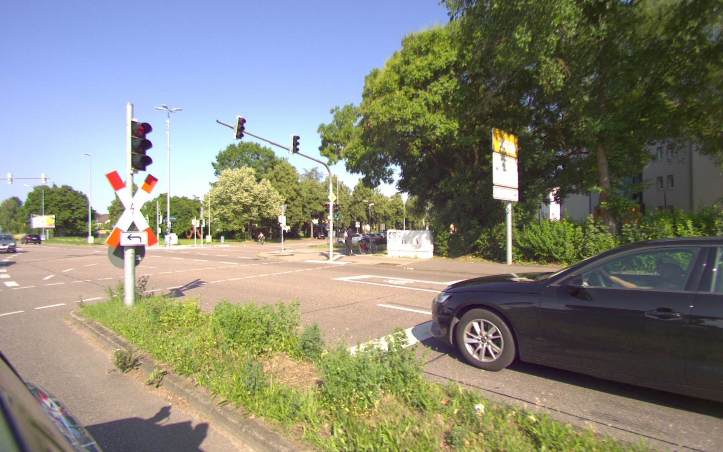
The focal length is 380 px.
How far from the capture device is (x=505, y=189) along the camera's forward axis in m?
15.4

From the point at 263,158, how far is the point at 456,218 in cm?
6642

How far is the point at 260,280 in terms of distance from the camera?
1203 cm

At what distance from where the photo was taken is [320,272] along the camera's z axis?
591 inches

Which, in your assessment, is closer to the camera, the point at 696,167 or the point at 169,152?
the point at 696,167

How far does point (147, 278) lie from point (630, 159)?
18426 mm

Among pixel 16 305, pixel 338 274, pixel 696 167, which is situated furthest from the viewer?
pixel 696 167

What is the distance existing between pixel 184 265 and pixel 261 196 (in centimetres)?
3910

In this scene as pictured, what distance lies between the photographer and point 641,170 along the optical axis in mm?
14676

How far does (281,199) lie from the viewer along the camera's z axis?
6081cm

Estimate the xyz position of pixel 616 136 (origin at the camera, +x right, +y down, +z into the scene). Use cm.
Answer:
(1053, -344, 1516)

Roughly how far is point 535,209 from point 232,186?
4839cm

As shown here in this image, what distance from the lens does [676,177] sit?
32.6 meters

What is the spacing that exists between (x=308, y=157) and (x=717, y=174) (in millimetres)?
31892

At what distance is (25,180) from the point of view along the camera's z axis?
3267 cm

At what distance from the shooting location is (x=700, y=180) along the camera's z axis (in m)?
30.6

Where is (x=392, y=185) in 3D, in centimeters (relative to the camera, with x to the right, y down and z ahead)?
(195, -204, 2027)

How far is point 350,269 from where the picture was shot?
1679 cm

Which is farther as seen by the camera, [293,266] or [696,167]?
[696,167]

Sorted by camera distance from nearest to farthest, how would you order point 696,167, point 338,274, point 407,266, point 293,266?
point 338,274, point 407,266, point 293,266, point 696,167

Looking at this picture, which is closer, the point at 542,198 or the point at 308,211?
the point at 542,198

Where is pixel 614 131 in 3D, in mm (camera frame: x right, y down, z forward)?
(10132, -3560, 14702)

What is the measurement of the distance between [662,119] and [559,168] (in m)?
5.42
